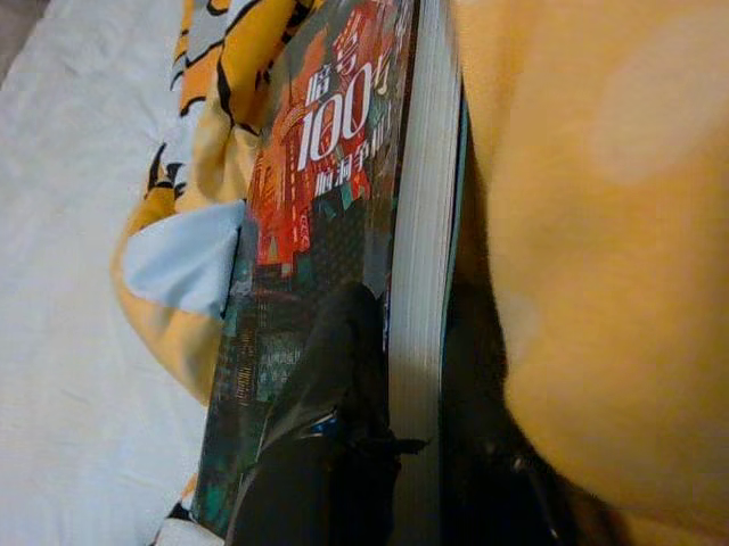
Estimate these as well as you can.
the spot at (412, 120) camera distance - 0.097 metres
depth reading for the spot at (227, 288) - 0.194 metres
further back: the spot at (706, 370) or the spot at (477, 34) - the spot at (477, 34)
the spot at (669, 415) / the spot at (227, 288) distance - 0.165 metres
